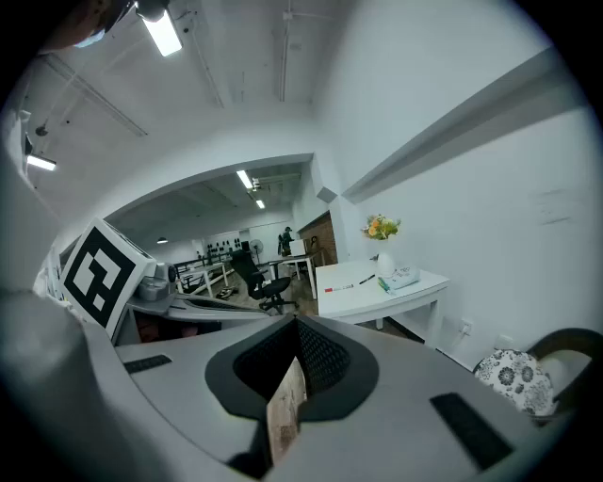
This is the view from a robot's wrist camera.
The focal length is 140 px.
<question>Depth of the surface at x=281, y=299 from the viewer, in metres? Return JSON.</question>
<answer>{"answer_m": 2.10}</answer>
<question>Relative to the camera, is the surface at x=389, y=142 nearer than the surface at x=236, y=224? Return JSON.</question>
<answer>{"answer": true}</answer>
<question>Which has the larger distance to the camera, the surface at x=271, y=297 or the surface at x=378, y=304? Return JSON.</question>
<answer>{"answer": "surface at x=271, y=297"}</answer>
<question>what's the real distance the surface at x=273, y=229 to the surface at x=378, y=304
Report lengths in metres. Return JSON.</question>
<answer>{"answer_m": 4.65}</answer>
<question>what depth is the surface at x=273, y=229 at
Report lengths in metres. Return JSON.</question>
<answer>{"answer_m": 4.90}</answer>
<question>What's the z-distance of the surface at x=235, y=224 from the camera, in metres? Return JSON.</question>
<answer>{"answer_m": 4.76}</answer>
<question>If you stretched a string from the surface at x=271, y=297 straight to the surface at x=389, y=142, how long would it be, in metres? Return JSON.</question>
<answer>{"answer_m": 2.22}</answer>
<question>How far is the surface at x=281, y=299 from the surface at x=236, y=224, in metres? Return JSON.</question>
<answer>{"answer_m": 3.62}</answer>
